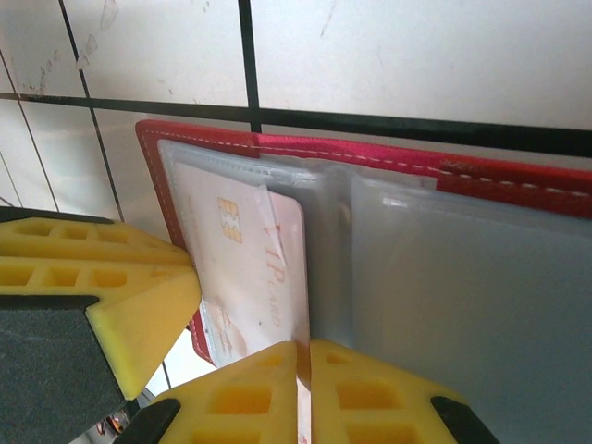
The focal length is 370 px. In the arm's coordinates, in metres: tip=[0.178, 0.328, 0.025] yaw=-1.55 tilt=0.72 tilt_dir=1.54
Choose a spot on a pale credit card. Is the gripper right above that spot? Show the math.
Pale credit card: at (250, 268)
Spot straight below the gripper: (321, 345)
Error right in the image ≈ -0.023 m
Error up in the image ≈ 0.016 m
Image right, in the arm's axes = (cos(yaw), sin(yaw)) = (cos(-1.55), sin(-1.55)) = (0.021, -1.000)
Image up, in the arm's axes = (-sin(yaw), cos(yaw)) = (1.000, 0.021)
Move = error right × image right + error up × image up = -0.023 × (0.021, -1.000) + 0.016 × (1.000, 0.021) = (0.016, 0.023) m
Target = tip + move = (0.178, 0.328) + (0.016, 0.023) = (0.194, 0.351) m
Distance to move = √(0.016² + 0.023²) = 0.028 m
Lined up (within 0.02 m)? 0.028 ≥ 0.02, so no
